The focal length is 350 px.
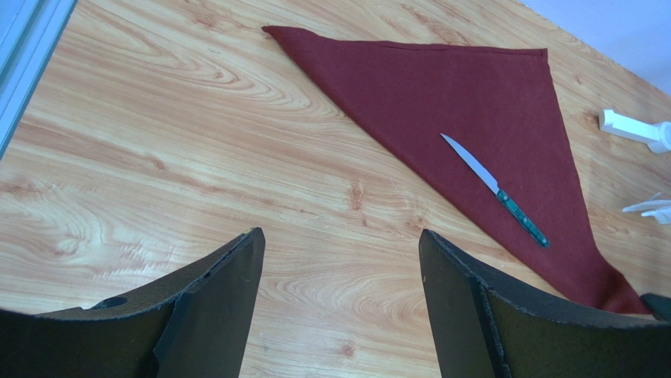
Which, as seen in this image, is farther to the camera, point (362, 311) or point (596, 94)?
point (596, 94)

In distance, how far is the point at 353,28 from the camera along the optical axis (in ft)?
1.497

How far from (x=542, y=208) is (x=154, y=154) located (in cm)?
52.9

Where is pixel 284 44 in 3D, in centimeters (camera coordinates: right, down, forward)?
(-5.9, -16.7, 40.9)

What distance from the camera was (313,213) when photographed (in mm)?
391

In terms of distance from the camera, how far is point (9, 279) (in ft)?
0.940

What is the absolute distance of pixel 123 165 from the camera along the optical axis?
331 mm

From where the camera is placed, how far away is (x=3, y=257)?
28.7 cm

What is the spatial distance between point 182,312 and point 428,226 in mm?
401

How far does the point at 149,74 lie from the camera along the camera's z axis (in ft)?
1.163

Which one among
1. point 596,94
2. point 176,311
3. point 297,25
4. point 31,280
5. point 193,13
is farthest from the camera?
point 596,94

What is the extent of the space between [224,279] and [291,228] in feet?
0.920

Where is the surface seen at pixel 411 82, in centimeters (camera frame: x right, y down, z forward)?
(10.2, -14.3, 47.2)

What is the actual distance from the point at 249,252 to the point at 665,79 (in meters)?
0.936

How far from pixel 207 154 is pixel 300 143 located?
0.332 feet

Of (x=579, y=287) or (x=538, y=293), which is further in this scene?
(x=579, y=287)

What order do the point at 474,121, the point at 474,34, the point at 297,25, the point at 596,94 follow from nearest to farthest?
the point at 297,25, the point at 474,121, the point at 474,34, the point at 596,94

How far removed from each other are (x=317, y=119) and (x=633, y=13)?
588mm

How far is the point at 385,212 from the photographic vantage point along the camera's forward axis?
0.425m

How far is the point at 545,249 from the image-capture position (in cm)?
51.3

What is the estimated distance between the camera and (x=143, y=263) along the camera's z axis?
323 millimetres

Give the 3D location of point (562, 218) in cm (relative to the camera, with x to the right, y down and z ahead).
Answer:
(35.6, 4.6, 53.9)
